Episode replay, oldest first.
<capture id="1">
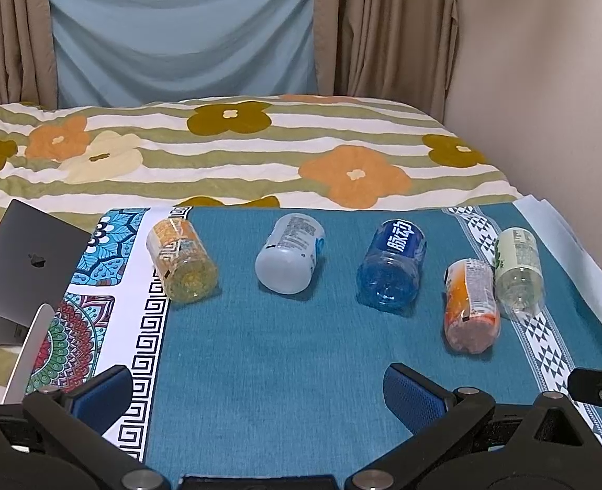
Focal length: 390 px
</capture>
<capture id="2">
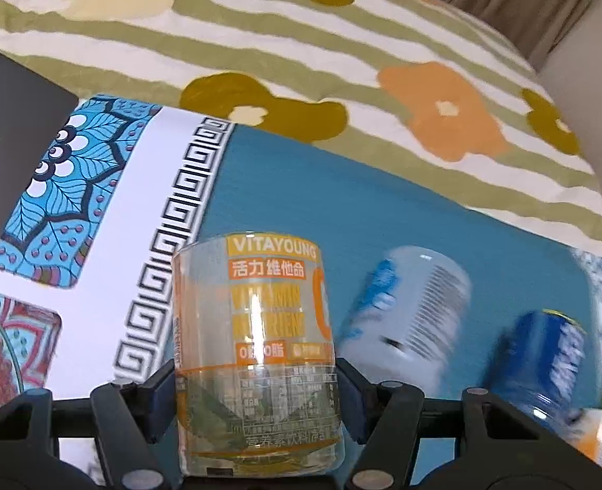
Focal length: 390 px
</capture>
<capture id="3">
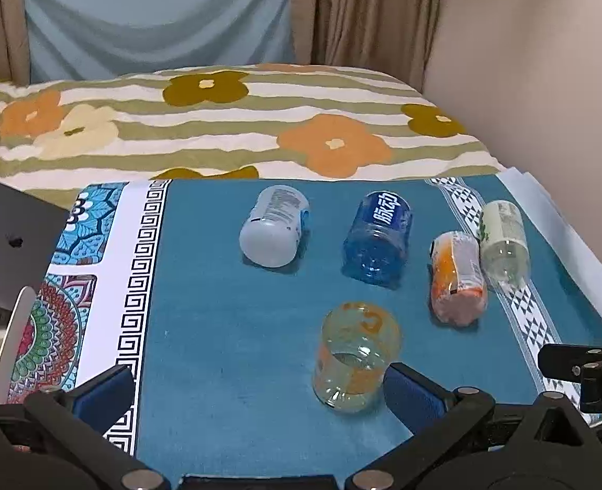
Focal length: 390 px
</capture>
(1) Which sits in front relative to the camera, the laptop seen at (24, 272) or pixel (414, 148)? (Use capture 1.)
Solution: the laptop seen at (24, 272)
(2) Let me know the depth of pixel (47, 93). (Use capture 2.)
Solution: 0.45 m
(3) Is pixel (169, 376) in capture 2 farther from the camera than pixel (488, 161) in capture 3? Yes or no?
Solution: no
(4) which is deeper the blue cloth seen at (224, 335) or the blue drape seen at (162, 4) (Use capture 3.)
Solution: the blue drape
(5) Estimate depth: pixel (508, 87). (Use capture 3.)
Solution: 1.05 m
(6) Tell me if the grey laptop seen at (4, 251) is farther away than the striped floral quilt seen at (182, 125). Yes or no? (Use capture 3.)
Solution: no
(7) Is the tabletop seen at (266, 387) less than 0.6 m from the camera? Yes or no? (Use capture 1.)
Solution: yes
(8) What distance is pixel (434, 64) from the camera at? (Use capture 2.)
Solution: 0.74 m
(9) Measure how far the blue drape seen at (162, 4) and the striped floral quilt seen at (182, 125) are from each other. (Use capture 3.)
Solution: 0.75 m
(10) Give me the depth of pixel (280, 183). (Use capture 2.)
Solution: 0.28 m
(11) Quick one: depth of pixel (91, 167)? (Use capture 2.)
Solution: 0.24 m
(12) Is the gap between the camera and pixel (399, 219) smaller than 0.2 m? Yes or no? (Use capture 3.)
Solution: no
